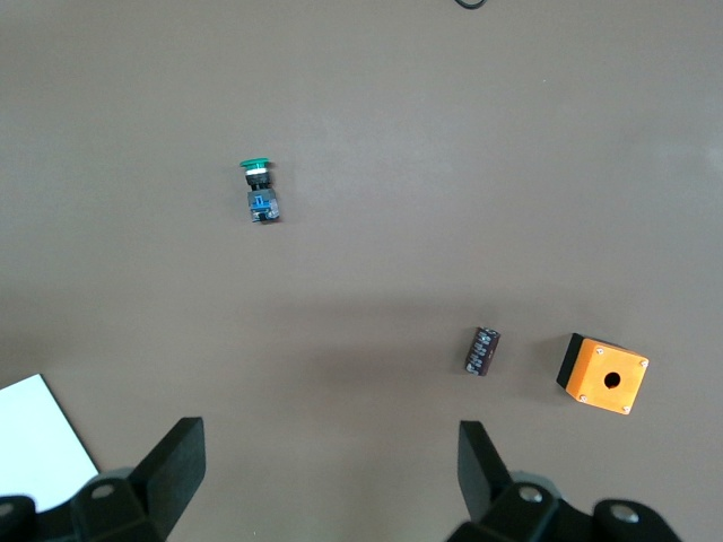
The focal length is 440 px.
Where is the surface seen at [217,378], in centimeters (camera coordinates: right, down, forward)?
(-21.0, 15.2, 62.4)

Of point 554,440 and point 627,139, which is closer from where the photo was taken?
point 627,139

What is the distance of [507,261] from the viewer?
59.7 cm

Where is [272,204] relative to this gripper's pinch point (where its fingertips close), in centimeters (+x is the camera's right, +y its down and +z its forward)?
(-10.8, -14.8, 40.6)

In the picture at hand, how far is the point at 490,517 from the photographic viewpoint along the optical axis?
0.098m

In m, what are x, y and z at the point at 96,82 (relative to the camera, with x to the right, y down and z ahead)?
(-0.357, -0.253, 0.576)

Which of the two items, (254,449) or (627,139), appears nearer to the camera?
(627,139)

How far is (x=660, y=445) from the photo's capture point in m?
0.625

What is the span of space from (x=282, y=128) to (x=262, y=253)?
170 millimetres

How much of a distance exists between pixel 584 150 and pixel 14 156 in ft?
2.526

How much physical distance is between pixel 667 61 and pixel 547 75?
15.5 centimetres

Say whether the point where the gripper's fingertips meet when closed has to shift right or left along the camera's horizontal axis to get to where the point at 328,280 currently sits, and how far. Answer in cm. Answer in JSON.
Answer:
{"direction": "left", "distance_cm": 3.9}

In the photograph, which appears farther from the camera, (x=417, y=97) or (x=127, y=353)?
(x=127, y=353)

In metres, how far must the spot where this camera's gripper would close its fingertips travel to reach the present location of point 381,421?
0.490

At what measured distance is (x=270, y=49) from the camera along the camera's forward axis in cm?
56.8

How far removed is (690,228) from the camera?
1.926 feet

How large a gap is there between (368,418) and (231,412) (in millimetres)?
199

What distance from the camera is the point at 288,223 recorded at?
0.596m

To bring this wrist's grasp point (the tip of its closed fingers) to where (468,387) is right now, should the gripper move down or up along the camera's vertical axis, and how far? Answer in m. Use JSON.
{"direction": "down", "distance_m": 0.104}

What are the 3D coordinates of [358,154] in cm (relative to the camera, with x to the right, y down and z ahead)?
(-0.8, -15.8, 58.3)

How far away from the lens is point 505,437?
0.628m

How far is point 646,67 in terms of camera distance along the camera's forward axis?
1.845 ft

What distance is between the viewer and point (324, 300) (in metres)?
0.608

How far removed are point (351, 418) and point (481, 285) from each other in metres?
0.264

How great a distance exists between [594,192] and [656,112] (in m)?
0.129
